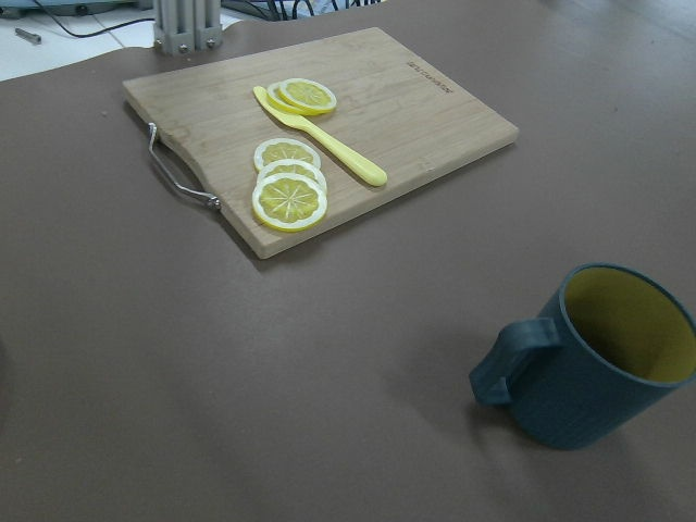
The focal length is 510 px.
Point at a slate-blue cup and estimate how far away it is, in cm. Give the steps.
Location: (610, 345)
Edge pixels: (517, 422), (670, 295)
Span in pixels = √((670 − 517)² + (422 − 295)²) = 199 px
True span ≈ 11.9 cm
Distance = focal length × true span ÷ span in pixels = 510 × 11.9 ÷ 199 = 30.5 cm
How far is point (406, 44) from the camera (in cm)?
65.4
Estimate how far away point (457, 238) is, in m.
0.44
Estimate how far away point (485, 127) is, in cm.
52.9
